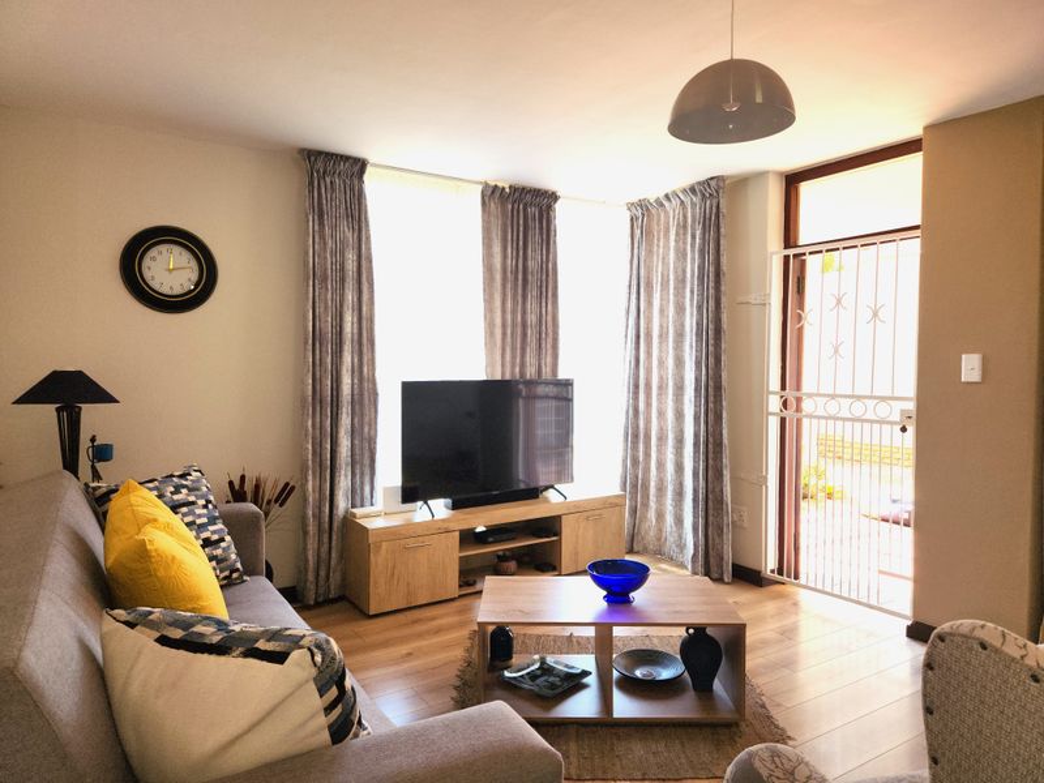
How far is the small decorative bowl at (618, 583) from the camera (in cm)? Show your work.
Edges: (587, 572), (650, 572)
Physical size ≈ 25.6 cm
Apparent size = 650 − 587 = 63 px
Focal length ≈ 690 px
Distance from the camera = focal length × physical size ÷ apparent size = 690 × 25.6 ÷ 63 = 280.4 cm
